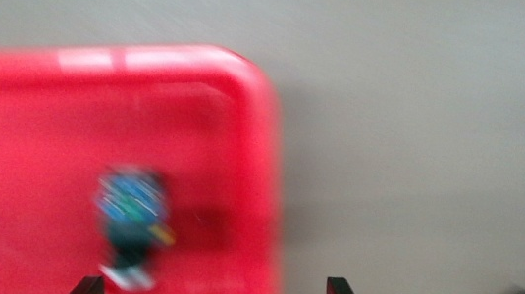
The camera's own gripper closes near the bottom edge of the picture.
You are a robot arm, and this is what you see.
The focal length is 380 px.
**Question:** My fingers need to get to the red button at (131,222). Left or right, up or down, forward or back, by how much each, in inches? Reply in plain English.
**Answer:** I'd say 2.3 inches left, 0.1 inches up and 3.2 inches forward.

**Question:** gripper has to go right for the red tray at (247,99)?
**Answer:** yes

**Question:** How far is it, along the gripper's heading, from the fingertips to the red tray at (247,99), in inches? Reply in plain English.
**Answer:** The red tray at (247,99) is 3.0 inches ahead.

